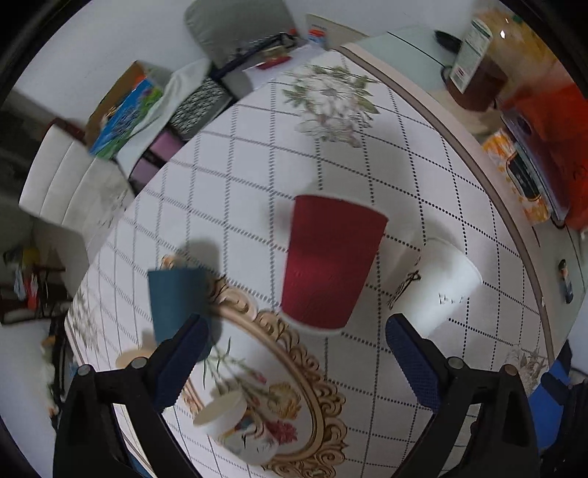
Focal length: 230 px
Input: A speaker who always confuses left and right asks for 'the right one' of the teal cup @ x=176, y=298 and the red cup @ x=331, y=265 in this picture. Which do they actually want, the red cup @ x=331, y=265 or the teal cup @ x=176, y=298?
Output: the teal cup
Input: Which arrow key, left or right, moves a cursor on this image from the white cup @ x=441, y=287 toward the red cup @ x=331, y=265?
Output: left
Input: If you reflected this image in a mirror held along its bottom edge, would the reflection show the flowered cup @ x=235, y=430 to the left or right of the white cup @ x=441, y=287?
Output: left
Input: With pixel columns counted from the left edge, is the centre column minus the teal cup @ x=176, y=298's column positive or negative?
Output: positive
